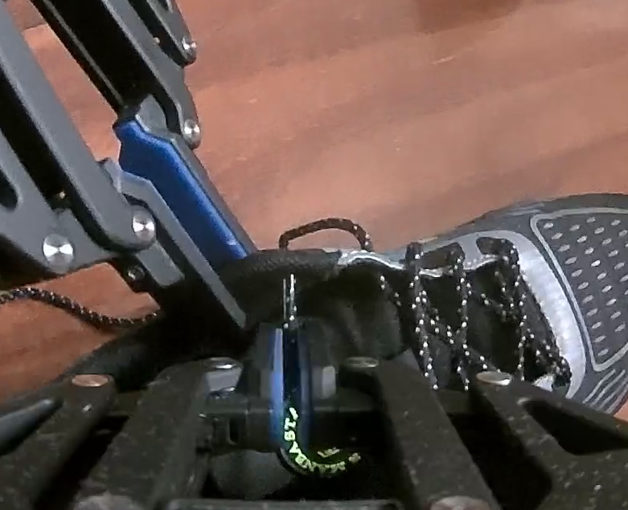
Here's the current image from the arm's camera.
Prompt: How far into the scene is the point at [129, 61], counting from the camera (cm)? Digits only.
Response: 14.1

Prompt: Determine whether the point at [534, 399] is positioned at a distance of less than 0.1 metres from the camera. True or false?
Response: True

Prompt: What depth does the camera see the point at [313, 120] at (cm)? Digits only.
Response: 29.1

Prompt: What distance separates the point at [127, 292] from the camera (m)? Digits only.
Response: 0.258

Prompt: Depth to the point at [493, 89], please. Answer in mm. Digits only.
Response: 300

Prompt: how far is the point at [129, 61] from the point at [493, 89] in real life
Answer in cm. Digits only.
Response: 21.7

